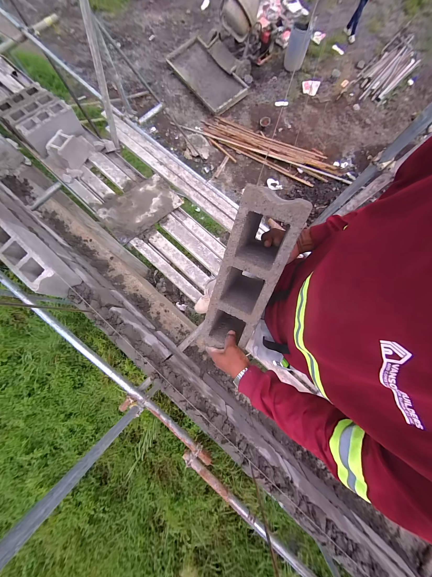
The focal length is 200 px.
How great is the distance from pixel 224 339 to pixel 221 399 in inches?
34.28

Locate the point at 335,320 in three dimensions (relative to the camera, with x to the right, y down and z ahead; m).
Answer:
(0.170, 0.046, 0.283)

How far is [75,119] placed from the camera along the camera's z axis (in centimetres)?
165.5

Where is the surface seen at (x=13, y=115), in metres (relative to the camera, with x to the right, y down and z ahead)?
(-1.658, -1.412, 1.626)

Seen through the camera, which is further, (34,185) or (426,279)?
(34,185)

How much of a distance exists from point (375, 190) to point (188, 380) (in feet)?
4.330

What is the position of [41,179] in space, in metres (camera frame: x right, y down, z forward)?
(-1.770, -1.110, 2.017)

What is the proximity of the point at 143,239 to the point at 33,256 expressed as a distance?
0.734m

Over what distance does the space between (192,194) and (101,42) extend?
111.3cm

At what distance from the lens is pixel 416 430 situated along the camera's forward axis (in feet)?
0.639

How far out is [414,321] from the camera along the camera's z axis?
18.6cm

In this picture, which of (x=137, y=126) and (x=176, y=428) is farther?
(x=137, y=126)

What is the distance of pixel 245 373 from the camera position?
446mm

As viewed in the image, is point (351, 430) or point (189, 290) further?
point (189, 290)

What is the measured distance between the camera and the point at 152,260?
1538 mm

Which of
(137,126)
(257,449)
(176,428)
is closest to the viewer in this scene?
(257,449)

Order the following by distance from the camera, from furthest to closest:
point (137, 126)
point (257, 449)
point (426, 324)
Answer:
point (137, 126) → point (257, 449) → point (426, 324)

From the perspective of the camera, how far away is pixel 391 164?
869 millimetres

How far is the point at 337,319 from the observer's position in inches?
10.99

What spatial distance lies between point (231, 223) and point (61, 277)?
116.9 cm

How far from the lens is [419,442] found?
0.626 ft

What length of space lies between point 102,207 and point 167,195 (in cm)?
53.7

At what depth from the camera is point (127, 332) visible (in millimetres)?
1039
